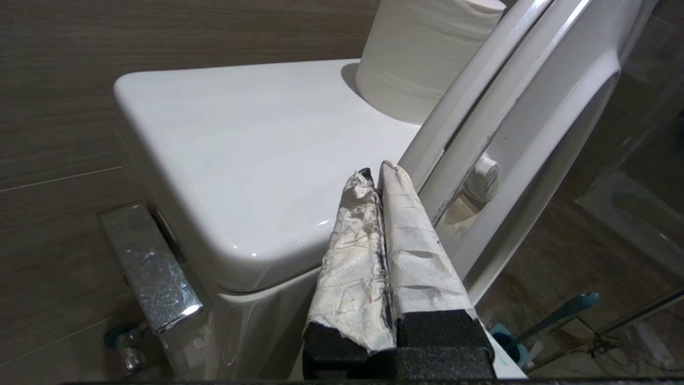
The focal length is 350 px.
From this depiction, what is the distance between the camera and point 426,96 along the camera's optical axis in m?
0.298

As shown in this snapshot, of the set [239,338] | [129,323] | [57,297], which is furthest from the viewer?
[129,323]

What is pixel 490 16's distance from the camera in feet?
0.874

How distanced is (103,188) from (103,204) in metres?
0.025

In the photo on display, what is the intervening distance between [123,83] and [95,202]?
0.230m

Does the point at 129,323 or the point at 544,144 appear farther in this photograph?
the point at 129,323

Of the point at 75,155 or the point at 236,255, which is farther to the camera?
the point at 75,155

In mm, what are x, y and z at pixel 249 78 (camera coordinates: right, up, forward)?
(-78, 95, 282)

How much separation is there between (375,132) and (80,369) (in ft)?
2.147

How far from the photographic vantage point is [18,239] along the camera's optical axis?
0.361 metres

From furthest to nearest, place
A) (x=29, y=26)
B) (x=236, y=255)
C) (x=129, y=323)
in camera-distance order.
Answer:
(x=129, y=323) > (x=29, y=26) > (x=236, y=255)

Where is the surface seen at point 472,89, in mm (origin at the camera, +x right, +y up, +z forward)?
(56, 47, 155)

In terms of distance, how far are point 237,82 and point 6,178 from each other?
0.798ft

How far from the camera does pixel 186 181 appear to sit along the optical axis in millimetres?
186

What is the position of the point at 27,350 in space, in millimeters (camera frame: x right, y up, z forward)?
(-435, -212, 471)

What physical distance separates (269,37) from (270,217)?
30.2cm

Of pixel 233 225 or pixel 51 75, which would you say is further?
pixel 51 75

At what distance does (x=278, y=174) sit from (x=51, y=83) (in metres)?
0.242

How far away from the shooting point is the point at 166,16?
1.047 feet

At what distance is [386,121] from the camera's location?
0.304 m

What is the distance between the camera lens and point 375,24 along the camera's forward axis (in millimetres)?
301

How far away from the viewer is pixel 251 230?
170 mm

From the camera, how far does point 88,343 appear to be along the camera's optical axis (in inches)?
21.63
